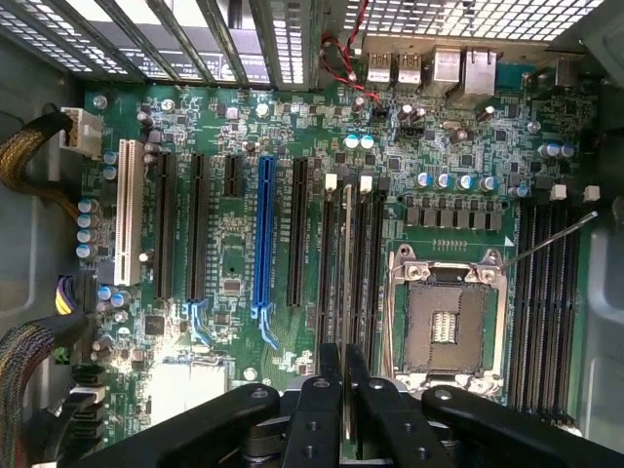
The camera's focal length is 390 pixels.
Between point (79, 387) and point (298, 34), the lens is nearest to point (298, 34).
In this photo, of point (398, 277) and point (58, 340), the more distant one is point (398, 277).
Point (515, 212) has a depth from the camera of 24.1 centimeters.
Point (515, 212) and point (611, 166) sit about 5.9 centimeters from each other.
